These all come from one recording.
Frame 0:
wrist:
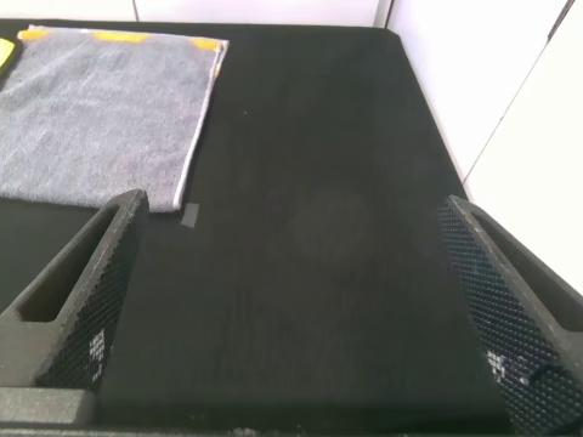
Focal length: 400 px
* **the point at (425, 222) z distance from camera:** 41 centimetres
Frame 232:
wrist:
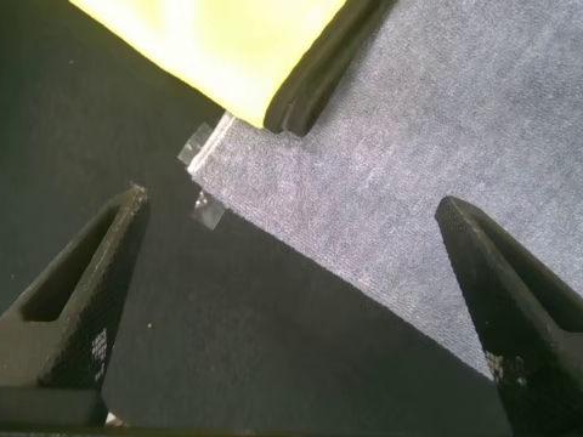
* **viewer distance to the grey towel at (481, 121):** 23 centimetres
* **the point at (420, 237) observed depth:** 24 centimetres
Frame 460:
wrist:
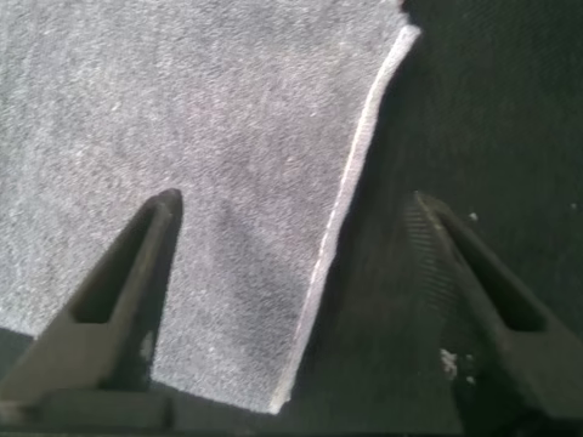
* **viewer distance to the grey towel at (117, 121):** 16 centimetres
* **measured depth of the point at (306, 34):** 16 centimetres
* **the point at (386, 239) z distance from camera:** 17 centimetres
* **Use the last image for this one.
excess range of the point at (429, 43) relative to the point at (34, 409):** 10 centimetres
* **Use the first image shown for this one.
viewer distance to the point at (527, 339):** 9 centimetres
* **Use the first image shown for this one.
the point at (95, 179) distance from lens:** 41 centimetres
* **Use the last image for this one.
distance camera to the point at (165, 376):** 18 centimetres
